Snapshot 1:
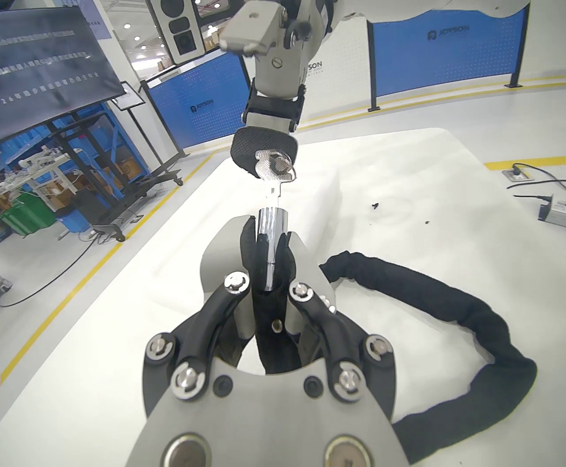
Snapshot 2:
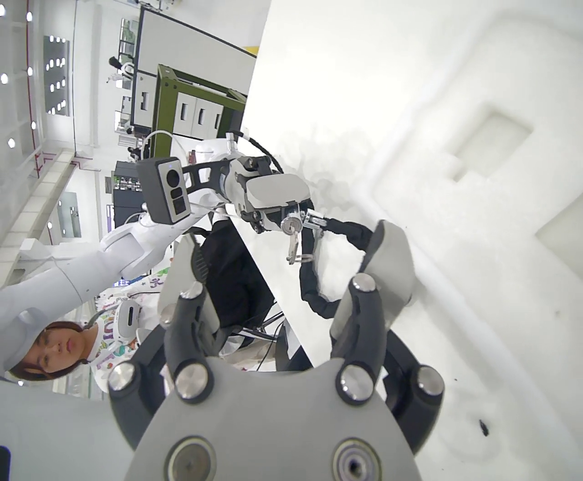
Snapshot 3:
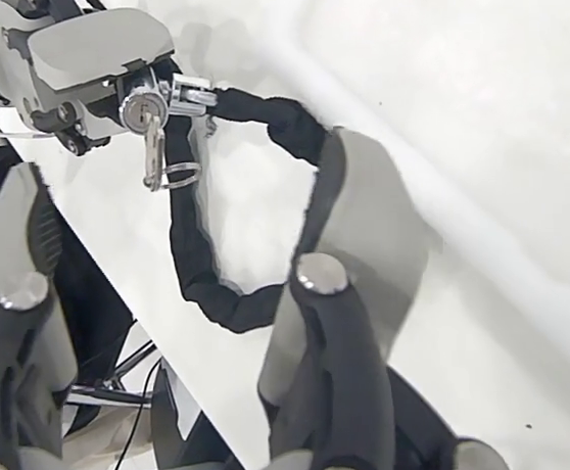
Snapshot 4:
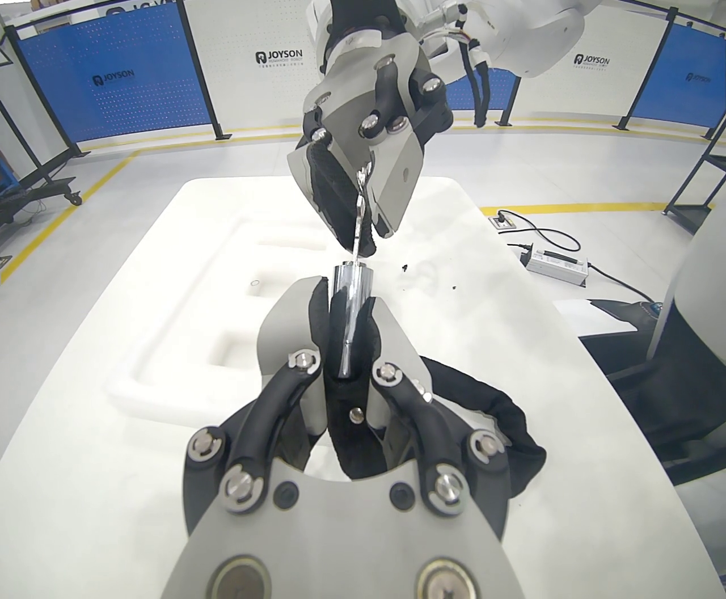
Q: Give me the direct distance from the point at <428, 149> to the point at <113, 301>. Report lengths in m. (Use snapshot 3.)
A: approximately 0.61 m
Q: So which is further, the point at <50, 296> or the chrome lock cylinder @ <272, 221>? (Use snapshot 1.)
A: the point at <50, 296>
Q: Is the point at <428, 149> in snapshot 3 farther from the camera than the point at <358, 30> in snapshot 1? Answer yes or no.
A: no
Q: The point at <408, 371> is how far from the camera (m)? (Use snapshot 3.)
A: approximately 0.28 m
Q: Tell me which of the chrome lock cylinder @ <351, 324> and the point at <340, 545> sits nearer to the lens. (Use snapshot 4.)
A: the point at <340, 545>
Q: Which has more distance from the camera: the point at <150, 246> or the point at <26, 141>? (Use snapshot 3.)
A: the point at <26, 141>
